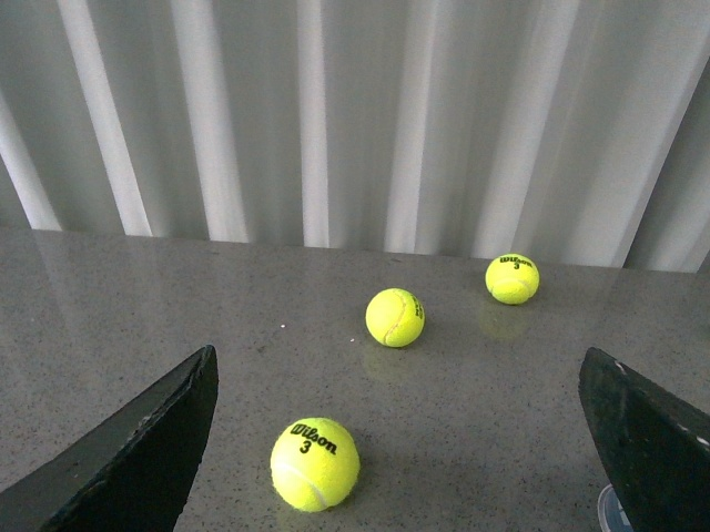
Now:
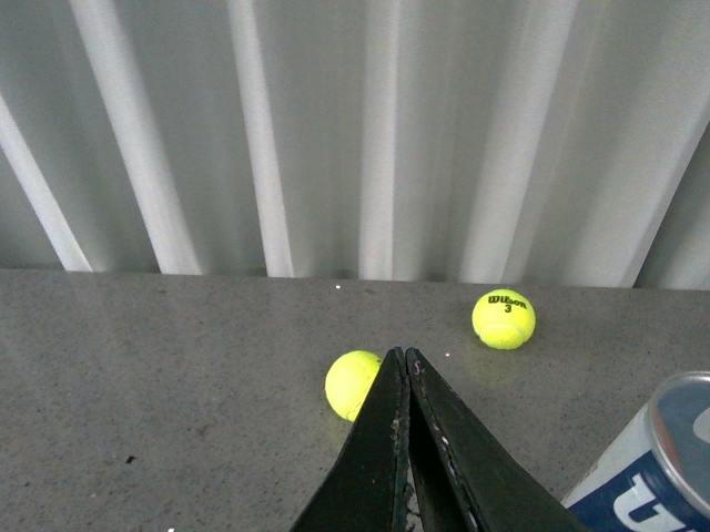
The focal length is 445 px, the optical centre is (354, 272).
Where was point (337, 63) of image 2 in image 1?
[380, 60]
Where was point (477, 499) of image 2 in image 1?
on the gripper
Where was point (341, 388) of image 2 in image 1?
[380, 312]
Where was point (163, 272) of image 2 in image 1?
[213, 239]
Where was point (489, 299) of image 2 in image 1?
[501, 260]
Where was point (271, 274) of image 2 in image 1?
[308, 244]
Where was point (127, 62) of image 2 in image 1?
[210, 52]
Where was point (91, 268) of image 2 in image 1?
[151, 233]
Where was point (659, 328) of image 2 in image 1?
[645, 297]
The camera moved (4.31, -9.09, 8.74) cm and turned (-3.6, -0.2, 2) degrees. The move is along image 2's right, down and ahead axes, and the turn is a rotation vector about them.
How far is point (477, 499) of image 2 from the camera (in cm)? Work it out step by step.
In image 1: it moves with the camera, so can't triangulate
Depth ≈ 6.0 cm
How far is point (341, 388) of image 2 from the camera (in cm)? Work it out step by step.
In image 1: (380, 312)
Lens distortion: small
Corrected for the turn = (380, 312) rotated by (3.6, 0.2, -2) degrees = (382, 283)
Disparity in y = 283 − 388 = -105 px
Pixels from centre = 283 − 272 = 11 px
Depth = (focal length × move down − pixels from centre × move ahead) ÷ disparity = (445 × (-9.09) − 11 × 8.74) ÷ (-105) = (-4045.05 − 96.14) ÷ (-105) = -4141.19 ÷ (-105) = 39.4 cm
